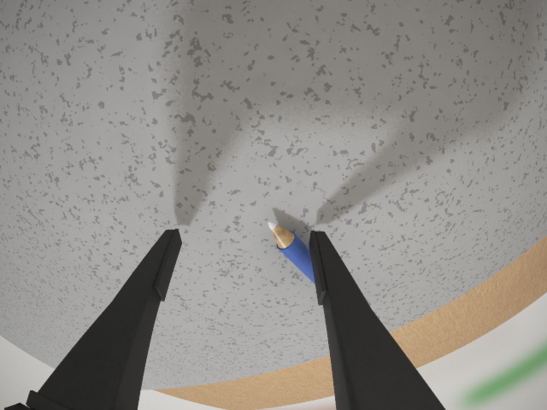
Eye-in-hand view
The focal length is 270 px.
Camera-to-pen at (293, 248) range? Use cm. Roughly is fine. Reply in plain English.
The pen at (293, 248) has a depth from the camera of 12 cm.
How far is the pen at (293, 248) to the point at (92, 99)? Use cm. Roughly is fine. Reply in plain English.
The real-world distance between the pen at (293, 248) and the point at (92, 99) is approximately 11 cm.
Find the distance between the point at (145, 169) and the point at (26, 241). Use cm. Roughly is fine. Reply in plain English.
In the real scene, the point at (145, 169) and the point at (26, 241) are separated by 13 cm, point to point.
